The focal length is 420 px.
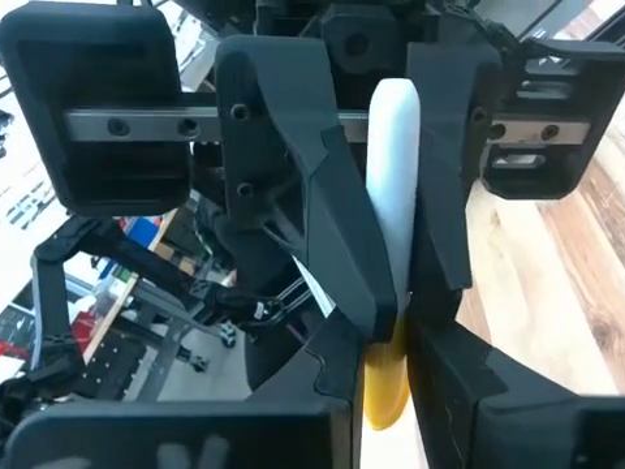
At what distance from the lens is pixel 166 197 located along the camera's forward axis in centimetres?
15.5

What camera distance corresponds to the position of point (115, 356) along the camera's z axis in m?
3.561

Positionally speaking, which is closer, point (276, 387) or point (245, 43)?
point (276, 387)

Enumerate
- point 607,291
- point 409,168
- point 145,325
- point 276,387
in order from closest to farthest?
point 276,387, point 409,168, point 607,291, point 145,325

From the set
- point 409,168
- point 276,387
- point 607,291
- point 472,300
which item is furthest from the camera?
point 472,300

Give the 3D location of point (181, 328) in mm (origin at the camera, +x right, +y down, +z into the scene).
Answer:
(-1131, 821, 3755)

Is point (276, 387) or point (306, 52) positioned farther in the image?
point (306, 52)

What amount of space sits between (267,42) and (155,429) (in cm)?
10.7

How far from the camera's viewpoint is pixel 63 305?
2.331 ft

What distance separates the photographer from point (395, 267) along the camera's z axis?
0.094m

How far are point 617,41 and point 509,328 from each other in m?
0.353

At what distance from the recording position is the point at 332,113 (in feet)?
0.352

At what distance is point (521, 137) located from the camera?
14.8cm

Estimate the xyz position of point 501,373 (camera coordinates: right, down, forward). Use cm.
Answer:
(3.0, 2.2, 6.4)

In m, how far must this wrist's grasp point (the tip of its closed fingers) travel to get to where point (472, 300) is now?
0.370

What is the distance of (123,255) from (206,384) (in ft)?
10.090

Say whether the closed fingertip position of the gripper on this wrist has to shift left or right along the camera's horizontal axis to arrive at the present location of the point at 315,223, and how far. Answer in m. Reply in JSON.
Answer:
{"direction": "left", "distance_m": 0.017}

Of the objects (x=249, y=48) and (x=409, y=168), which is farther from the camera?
(x=249, y=48)

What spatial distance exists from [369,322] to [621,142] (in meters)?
0.431

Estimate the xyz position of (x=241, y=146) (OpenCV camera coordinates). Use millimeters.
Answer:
(-21, -26, 127)

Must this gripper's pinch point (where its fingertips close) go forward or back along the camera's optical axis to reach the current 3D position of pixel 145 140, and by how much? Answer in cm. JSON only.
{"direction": "forward", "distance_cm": 3.0}

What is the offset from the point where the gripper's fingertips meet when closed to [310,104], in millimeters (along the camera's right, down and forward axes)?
(-19, -52, 1)

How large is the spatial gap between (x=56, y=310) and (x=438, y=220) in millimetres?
757

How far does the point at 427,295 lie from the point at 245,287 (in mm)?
755

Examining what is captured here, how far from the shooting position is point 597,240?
13.89 inches

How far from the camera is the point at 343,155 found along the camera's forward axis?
10.0 cm

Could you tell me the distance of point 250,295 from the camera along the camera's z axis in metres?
0.824
